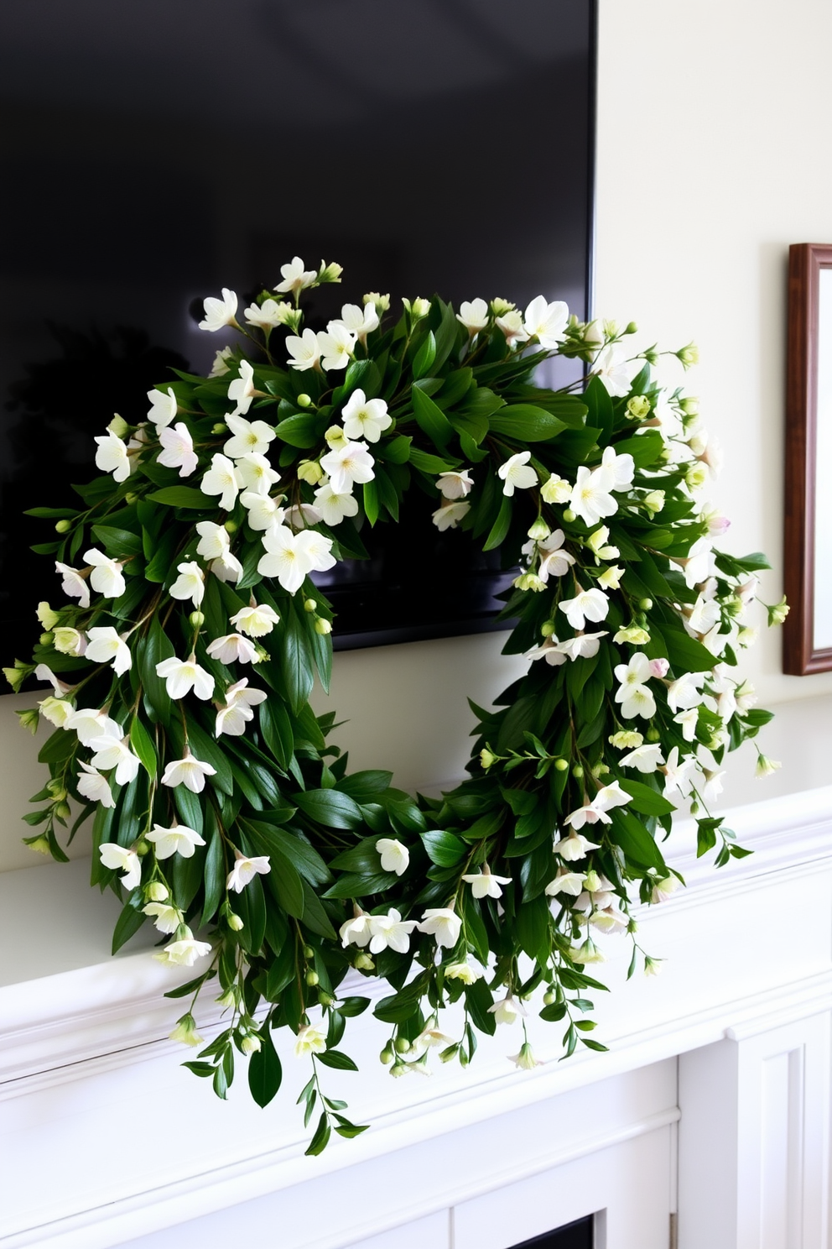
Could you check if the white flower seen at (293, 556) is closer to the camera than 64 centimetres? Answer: No.
